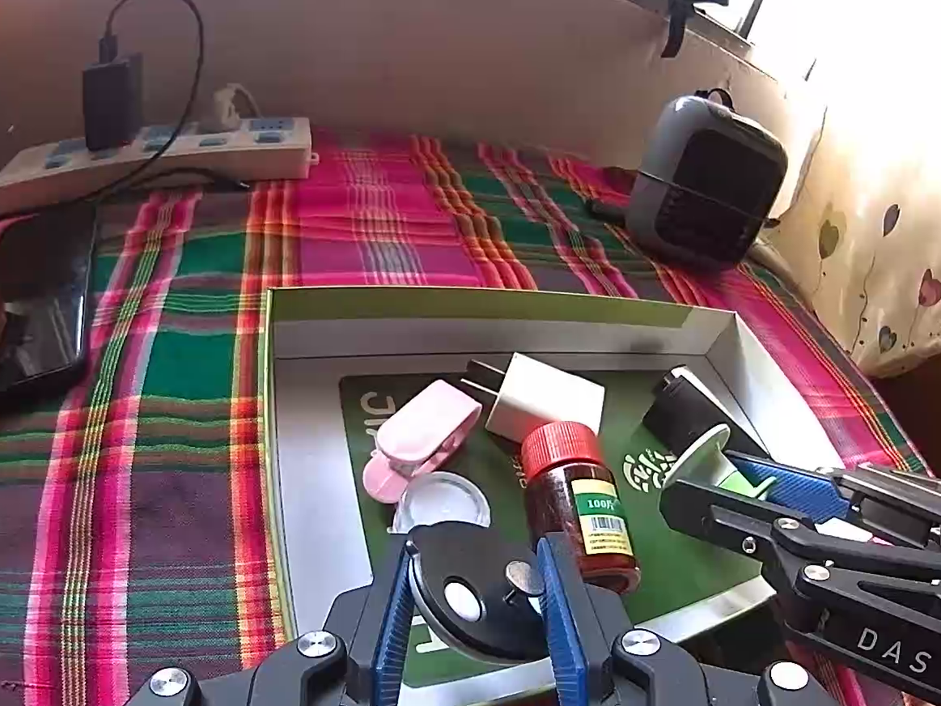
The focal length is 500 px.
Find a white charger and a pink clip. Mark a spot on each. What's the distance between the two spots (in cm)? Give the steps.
White charger: at (543, 397), depth ≈ 18.1 cm
Pink clip: at (421, 437), depth ≈ 15.0 cm
Offset in the image plane ≈ 4.3 cm
Depth offset = 18.1 - 15.0 = 3.1 cm
Straight-line distance = √(offset in the image plane² + depth offset²) = √(4.3² + 3.1²) = 5.3 cm
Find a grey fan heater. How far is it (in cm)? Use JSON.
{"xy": [709, 182], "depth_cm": 30.6}
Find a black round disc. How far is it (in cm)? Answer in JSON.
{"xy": [474, 599], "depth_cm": 10.8}
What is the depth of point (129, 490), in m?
0.136
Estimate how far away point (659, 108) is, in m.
0.431
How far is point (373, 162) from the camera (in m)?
0.343
